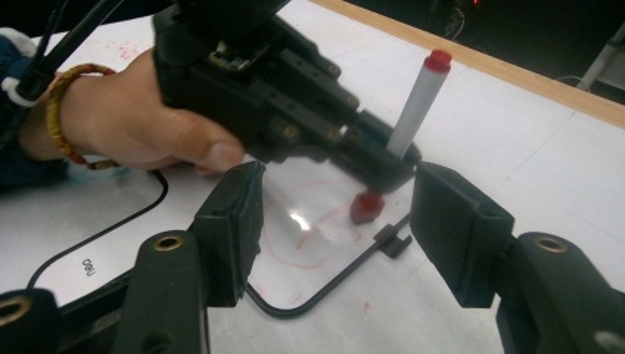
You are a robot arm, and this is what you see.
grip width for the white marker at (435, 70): 0.4 inches
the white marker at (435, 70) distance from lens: 5.1 inches
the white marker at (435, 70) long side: 2.1 inches
